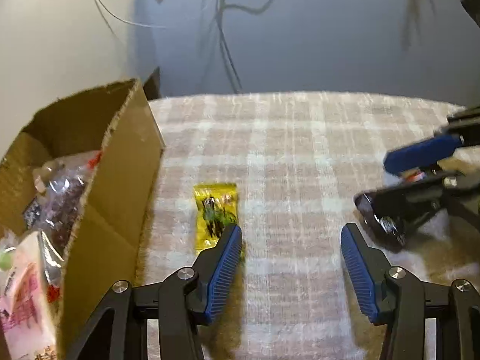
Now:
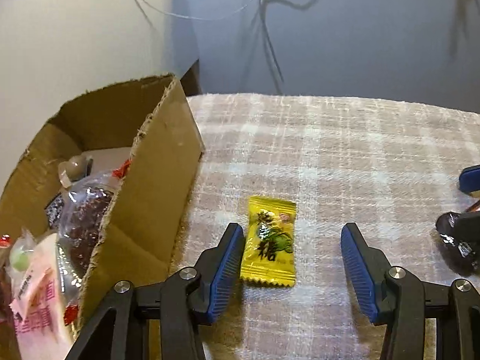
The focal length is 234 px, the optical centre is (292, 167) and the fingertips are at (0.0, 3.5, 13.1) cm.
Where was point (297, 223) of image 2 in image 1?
[247, 203]
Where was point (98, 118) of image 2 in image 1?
[68, 124]
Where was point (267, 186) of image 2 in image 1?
[220, 173]
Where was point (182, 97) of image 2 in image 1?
[144, 100]
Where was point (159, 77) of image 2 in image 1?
[123, 82]
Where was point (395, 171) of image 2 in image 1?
[337, 153]
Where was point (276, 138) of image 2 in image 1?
[227, 132]
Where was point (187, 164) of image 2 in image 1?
[150, 159]
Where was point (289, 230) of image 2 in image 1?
[232, 208]
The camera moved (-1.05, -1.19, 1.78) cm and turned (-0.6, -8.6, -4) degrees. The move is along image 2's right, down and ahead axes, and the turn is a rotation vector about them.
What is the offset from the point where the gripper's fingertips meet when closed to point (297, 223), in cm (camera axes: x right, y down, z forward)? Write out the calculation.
Match in image 1: (247, 203)
Lens distortion: small
Corrected for the turn = (247, 203) rotated by (0.6, 8.6, 4) degrees = (280, 198)
Shift in y = 198 - 223 = -25 px
Pixels from centre = 198 - 167 = 31 px
Depth = (focal length * move down - pixels from centre * move ahead) / shift = (234 * (-1.19) - 31 * 1.78) / (-25) = (-278.46 - 55.18) / (-25) = -333.64 / (-25) = 13.3 cm
Right of the camera = (x - centre x) * depth / focal length = (297 - 292) * 13.3 / 234 = 0.3 cm
Down from the camera = (y - centre y) * depth / focal length = (223 - 167) * 13.3 / 234 = 3.2 cm
From the fingertips = (right, down, depth) - fingertips = (0.3, 3.2, 13.3) - (0.0, 3.5, 13.1) = (0.3, -0.3, 0.2) cm
Is that point where the fingertips would close? yes
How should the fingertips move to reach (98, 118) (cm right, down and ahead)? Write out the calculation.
Match in image 1: (68, 124)
Lens distortion: too large to triangulate
Depth: about 15.2 cm
Right of the camera: about -17.5 cm
Down from the camera: about -4.4 cm
From the fingertips = (right, down, depth) - fingertips = (-17.5, -4.4, 15.2) - (0.0, 3.5, 13.1) = (-17.5, -7.9, 2.1) cm
Is that point where the fingertips would close? no
